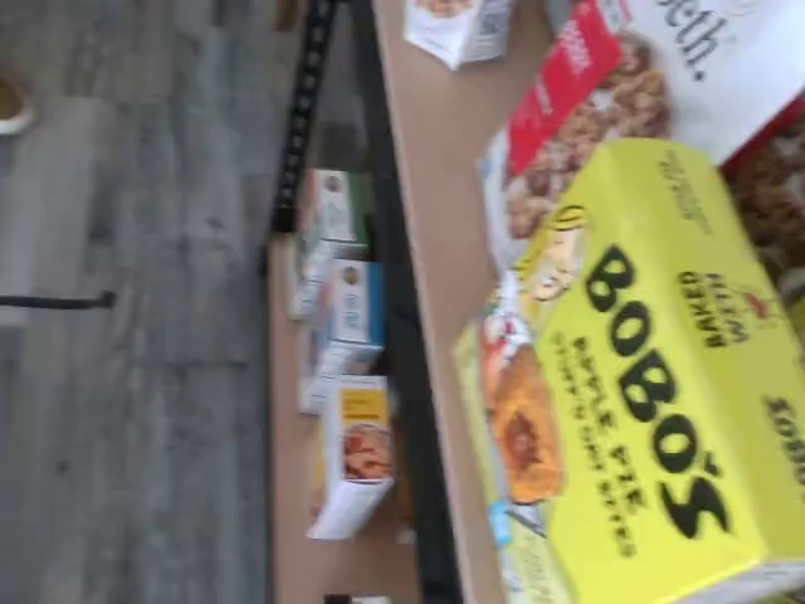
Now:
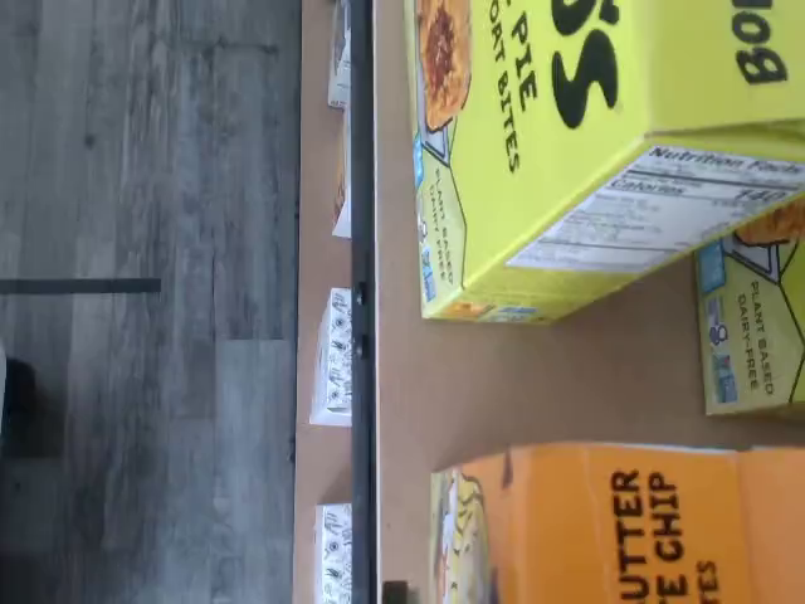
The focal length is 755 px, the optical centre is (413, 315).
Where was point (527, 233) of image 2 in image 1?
out of view
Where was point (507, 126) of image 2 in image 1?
[614, 521]
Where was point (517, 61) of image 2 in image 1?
[620, 476]
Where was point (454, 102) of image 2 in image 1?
[546, 488]
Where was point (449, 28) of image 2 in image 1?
[532, 430]
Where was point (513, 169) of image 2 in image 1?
[627, 555]
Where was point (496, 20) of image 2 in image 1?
[590, 441]
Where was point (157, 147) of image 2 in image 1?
[130, 467]
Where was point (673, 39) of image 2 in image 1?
[763, 491]
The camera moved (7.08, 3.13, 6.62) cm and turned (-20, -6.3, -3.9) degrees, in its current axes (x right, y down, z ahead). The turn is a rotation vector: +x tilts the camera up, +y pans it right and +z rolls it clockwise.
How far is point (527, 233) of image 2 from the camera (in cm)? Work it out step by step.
Match in image 1: out of view, so can't triangulate
Depth ~ 18.3 cm
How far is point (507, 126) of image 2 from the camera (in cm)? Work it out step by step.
Match in image 1: (614, 521)
Lens distortion: small
Corrected for the turn = (614, 521) rotated by (20, 6.3, 3.9) degrees = (692, 271)
Disparity in x = 692 - 507 = 185 px
Pixels from centre = 692 - 413 = 279 px
Depth = (focal length * move right - pixels from centre * move ahead) / disparity = (755 * 7.08 - 279 * 6.62) / 185 = (5345.4 - 1846.98) / 185 = 3498.42 / 185 = 18.9 cm
